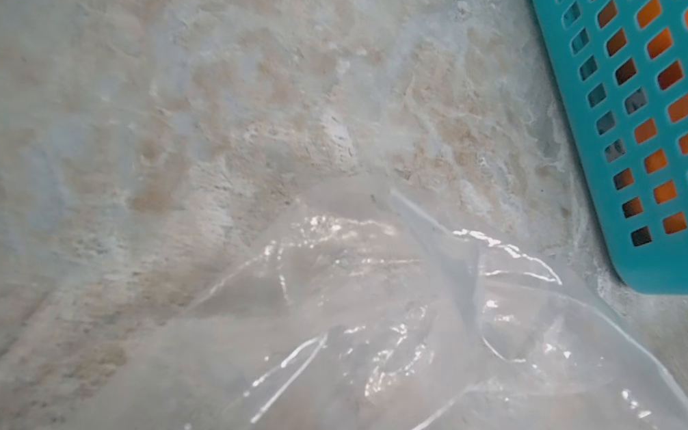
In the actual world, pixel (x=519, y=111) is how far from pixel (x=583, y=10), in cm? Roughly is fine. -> 4 centimeters
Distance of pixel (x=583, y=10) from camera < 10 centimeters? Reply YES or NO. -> NO
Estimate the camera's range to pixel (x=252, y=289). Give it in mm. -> 110 millimeters
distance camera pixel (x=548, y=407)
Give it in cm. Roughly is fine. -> 13 centimeters
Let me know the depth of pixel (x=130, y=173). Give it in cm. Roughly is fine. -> 11 centimeters
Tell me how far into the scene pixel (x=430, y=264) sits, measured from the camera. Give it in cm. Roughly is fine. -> 13 centimeters
